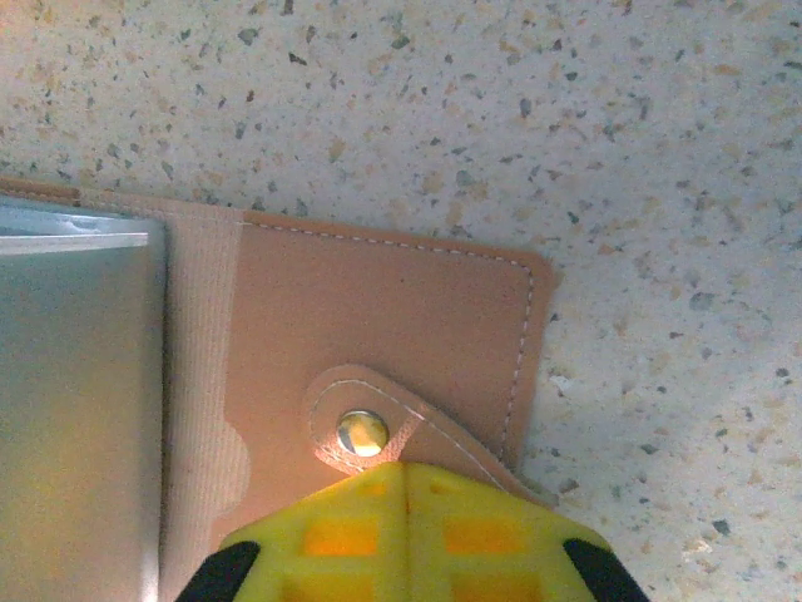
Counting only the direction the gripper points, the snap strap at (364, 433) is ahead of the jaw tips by 0.007m.
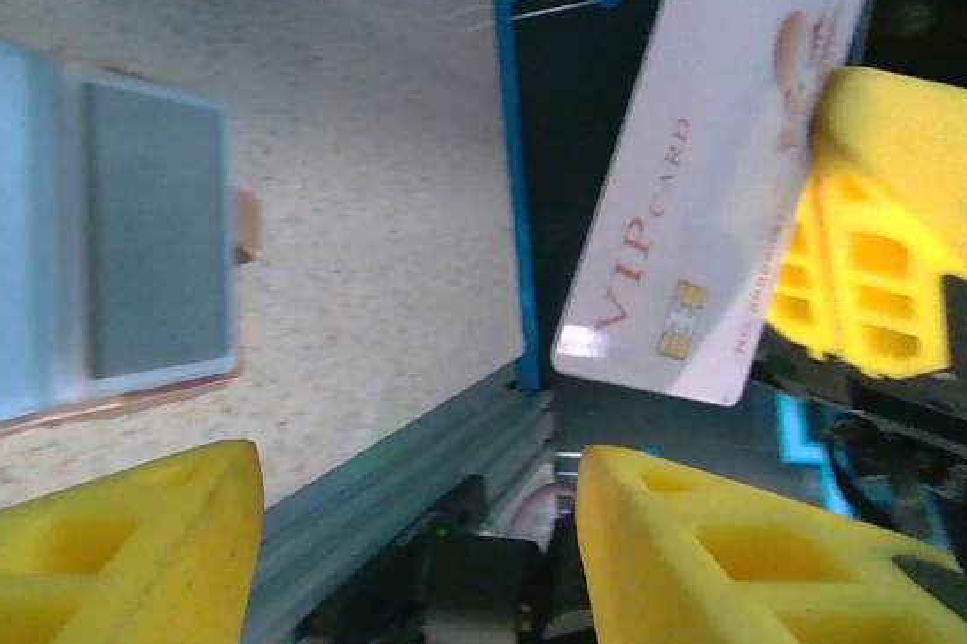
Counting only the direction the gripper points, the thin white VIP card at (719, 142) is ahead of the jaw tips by 0.025m.
